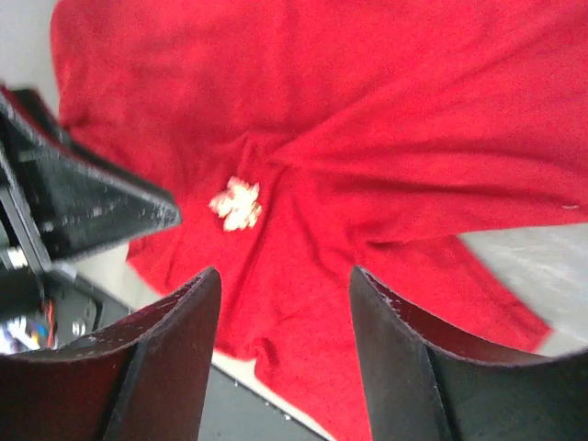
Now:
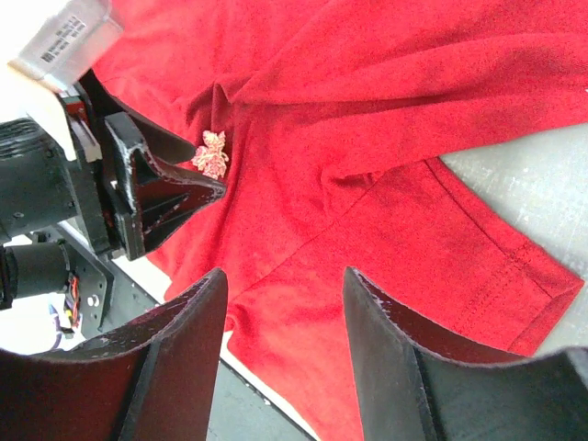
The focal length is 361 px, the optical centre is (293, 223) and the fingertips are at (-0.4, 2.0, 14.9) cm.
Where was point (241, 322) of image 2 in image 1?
[267, 352]
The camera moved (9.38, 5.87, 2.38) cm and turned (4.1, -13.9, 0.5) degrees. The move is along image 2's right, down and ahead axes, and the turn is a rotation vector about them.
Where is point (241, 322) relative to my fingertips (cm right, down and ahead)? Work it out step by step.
Same point in image 1: (267, 352)
Lens distortion: small
With the camera's turn undone = (267, 352) rotated by (-4.1, 13.9, -0.5) degrees = (357, 384)
Disparity in x = 357 - 241 = 116 px
Pixels from centre = 357 - 293 = 64 px
Depth = (focal length · move right - pixels from centre · move ahead) / disparity = (361 · 9.38 - 64 · 2.38) / 116 = (3386.18 - 152.32) / 116 = 3233.86 / 116 = 27.9 cm
Right of the camera = (x - centre x) · depth / focal length = (241 - 293) · 27.9 / 361 = -4.0 cm
Down from the camera = (y - centre y) · depth / focal length = (322 - 223) · 27.9 / 361 = 7.7 cm
Offset = (right, down, depth) - fingertips = (-4.0, 7.7, 27.9) - (-0.4, 2.0, 14.9) = (-3.6, 5.7, 13.0) cm
Between the fingers? no
